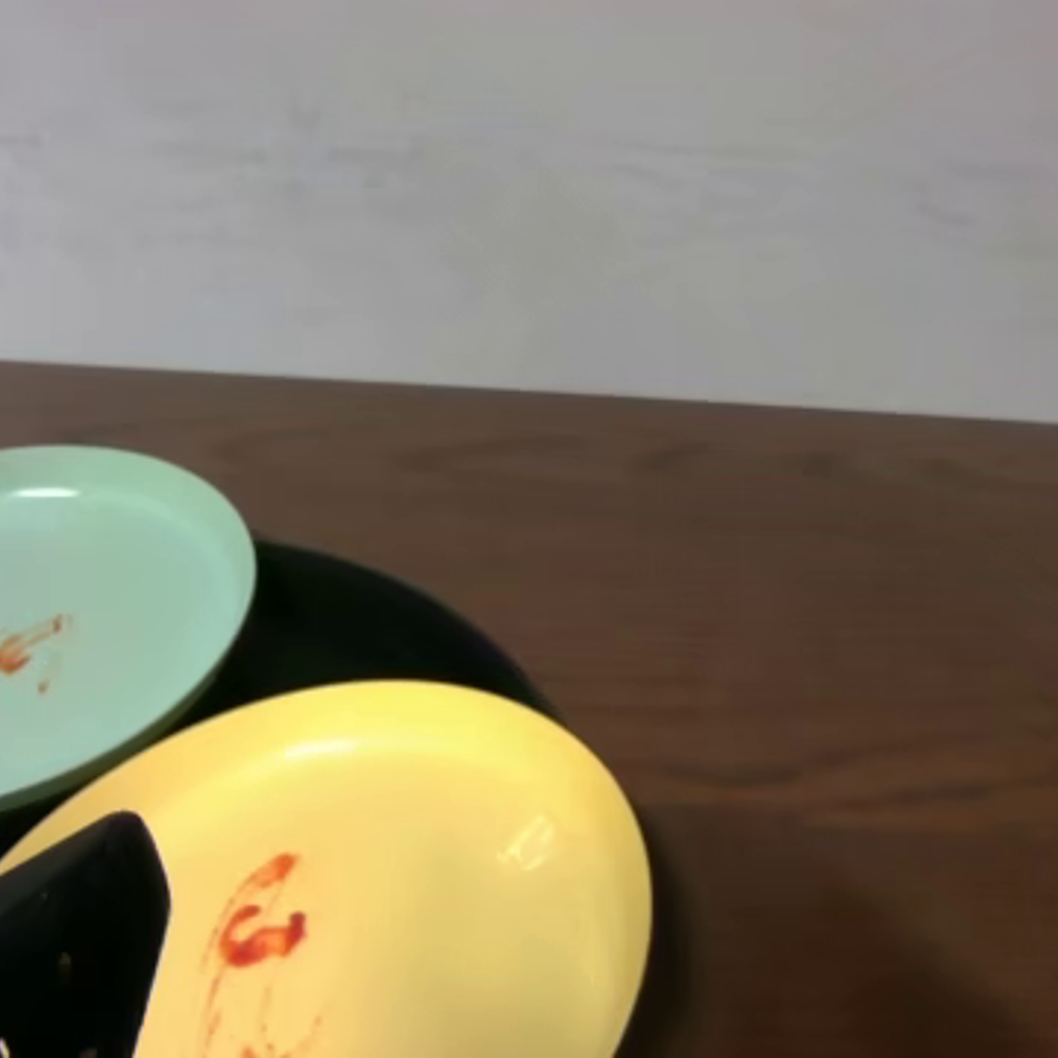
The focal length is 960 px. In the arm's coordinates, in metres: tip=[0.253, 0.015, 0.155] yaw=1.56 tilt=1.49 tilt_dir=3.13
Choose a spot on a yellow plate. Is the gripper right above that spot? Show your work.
Yellow plate: at (395, 833)
Going straight down, the gripper lands: below the image
Offset right in the image ≈ -0.057 m
Offset up in the image ≈ 0.138 m
Image right, in the arm's axes = (cos(yaw), sin(yaw)) = (cos(1.56), sin(1.56)) = (0.011, 1.000)
Image up, in the arm's axes = (-sin(yaw), cos(yaw)) = (-1.000, 0.011)
Move = offset right * image right + offset up * image up = -0.057 * (0.011, 1.000) + 0.138 * (-1.000, 0.011) = (-0.139, -0.055) m
Target = tip + move = (0.253, 0.015) + (-0.139, -0.055) = (0.114, -0.040) m
Length of the move = sqrt((-0.139)^2 + (-0.055)^2) = 0.149 m
Lined up (within 0.02 m)? 0.149 >= 0.02, so no
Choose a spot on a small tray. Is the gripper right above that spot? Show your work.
Small tray: at (342, 627)
Going straight down, the gripper lands: below the image
Offset right in the image ≈ -0.102 m
Offset up in the image ≈ 0.249 m
Image right, in the arm's axes = (cos(yaw), sin(yaw)) = (cos(1.56), sin(1.56)) = (0.011, 1.000)
Image up, in the arm's axes = (-sin(yaw), cos(yaw)) = (-1.000, 0.011)
Move = offset right * image right + offset up * image up = -0.102 * (0.011, 1.000) + 0.249 * (-1.000, 0.011) = (-0.250, -0.099) m
Target = tip + move = (0.253, 0.015) + (-0.250, -0.099) = (0.003, -0.084) m
Length of the move = sqrt((-0.250)^2 + (-0.099)^2) = 0.269 m
Lined up (within 0.02 m)? 0.269 >= 0.02, so no
